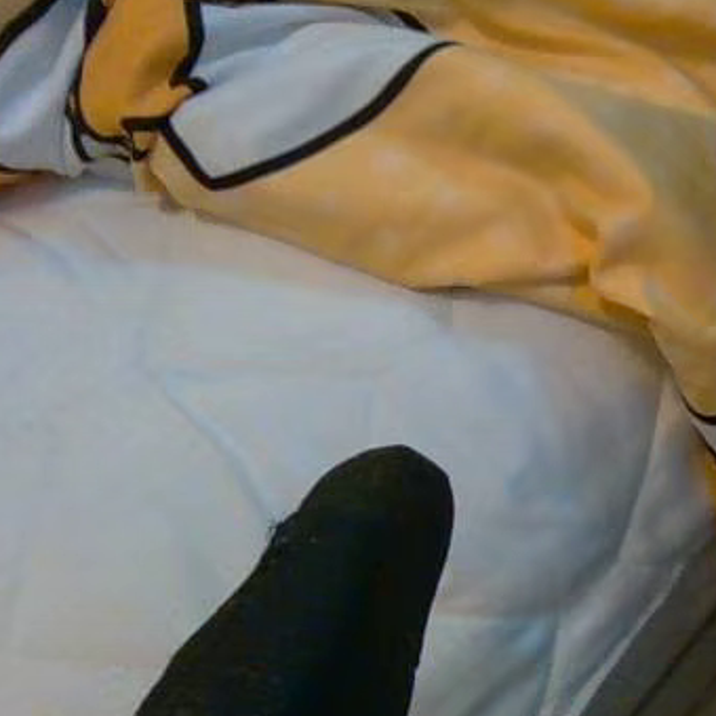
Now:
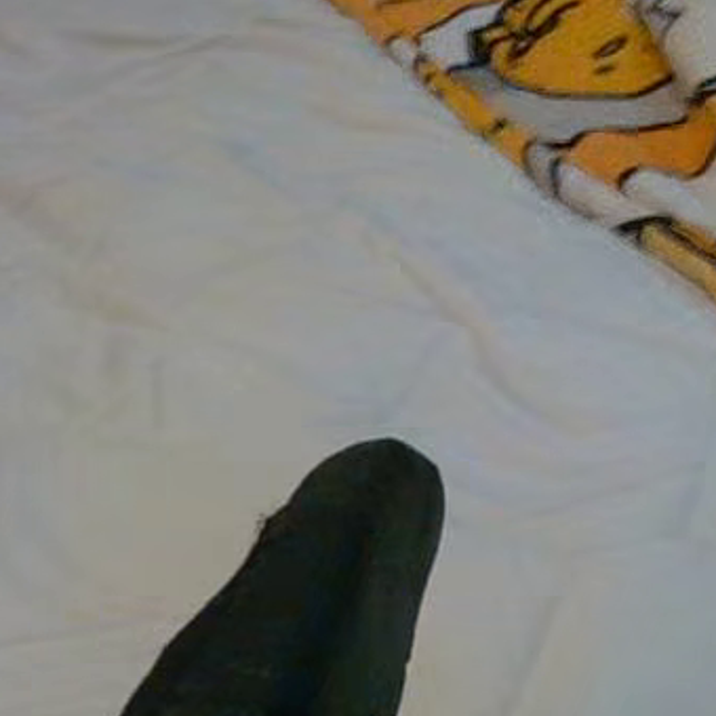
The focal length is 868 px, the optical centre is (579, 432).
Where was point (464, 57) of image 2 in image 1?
out of view
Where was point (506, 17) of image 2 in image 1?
out of view
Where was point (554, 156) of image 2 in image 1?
out of view
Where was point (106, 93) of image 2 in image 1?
out of view
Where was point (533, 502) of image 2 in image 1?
out of view
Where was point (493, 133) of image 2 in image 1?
out of view
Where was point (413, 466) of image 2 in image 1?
on the gripper
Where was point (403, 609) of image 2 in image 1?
on the gripper
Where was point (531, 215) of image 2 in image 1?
out of view
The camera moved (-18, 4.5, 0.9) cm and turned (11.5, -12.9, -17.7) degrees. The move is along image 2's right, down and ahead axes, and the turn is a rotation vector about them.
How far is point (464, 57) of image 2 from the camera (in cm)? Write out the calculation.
In image 1: out of view, so can't triangulate
Depth by eye ≈ 52.1 cm
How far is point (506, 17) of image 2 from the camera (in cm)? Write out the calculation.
In image 1: out of view, so can't triangulate
Depth by eye ≈ 54.0 cm
